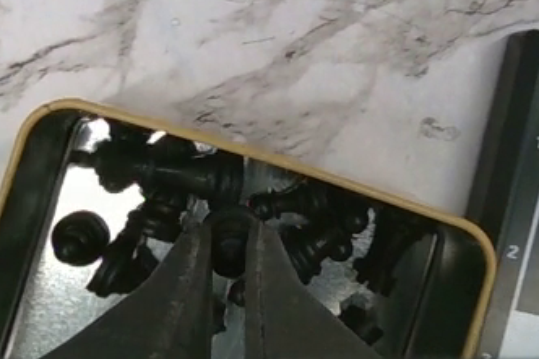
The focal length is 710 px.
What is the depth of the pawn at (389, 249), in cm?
21.5
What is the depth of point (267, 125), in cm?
21.1
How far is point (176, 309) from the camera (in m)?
0.095
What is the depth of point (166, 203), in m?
0.196
